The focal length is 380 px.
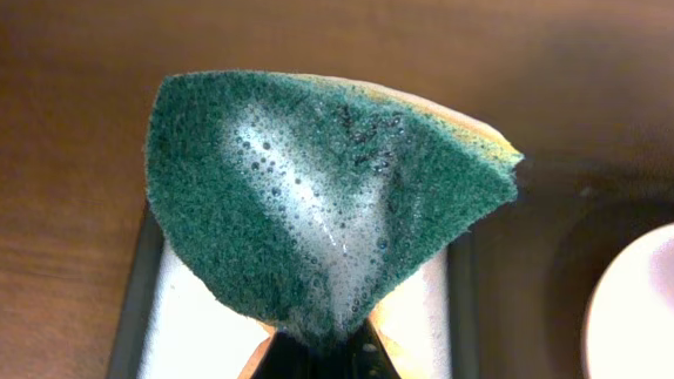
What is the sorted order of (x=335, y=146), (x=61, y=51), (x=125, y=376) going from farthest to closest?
(x=61, y=51) → (x=125, y=376) → (x=335, y=146)

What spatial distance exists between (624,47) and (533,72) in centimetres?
8.9

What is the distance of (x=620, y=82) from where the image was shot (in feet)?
1.009

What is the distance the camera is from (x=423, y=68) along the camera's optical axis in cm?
29.8

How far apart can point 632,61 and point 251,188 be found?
14.57 inches

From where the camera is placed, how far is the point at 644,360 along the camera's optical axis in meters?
0.237

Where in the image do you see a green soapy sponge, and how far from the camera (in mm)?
[329, 196], 75 mm

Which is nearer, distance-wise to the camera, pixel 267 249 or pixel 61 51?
pixel 267 249

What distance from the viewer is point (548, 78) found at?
30.4 cm

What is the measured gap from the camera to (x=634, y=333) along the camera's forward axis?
241mm

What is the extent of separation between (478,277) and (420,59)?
0.558ft

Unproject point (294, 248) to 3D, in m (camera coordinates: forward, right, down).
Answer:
(0.075, -0.008, 0.012)

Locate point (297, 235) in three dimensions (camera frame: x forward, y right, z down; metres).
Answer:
(0.075, -0.008, 0.009)

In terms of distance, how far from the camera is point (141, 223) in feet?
0.789

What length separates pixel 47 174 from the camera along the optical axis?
9.84 inches

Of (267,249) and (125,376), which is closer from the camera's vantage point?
(267,249)

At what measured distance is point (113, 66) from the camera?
0.280 m

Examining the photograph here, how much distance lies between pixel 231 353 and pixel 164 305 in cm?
4.9
